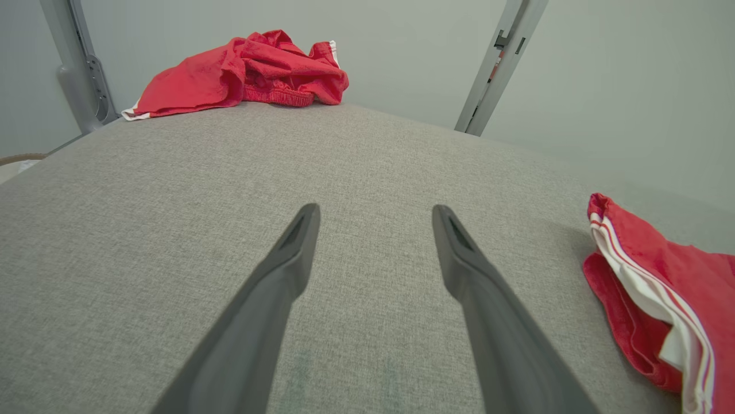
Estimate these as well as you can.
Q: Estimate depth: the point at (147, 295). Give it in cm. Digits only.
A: 15.8
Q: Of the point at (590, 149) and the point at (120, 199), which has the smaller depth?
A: point at (120, 199)
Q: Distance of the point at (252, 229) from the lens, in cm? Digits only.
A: 20.4
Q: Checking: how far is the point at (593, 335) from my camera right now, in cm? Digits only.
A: 19.3
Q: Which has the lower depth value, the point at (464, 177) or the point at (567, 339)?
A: point at (567, 339)
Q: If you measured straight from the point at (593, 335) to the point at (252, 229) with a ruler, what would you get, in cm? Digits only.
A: 25.8
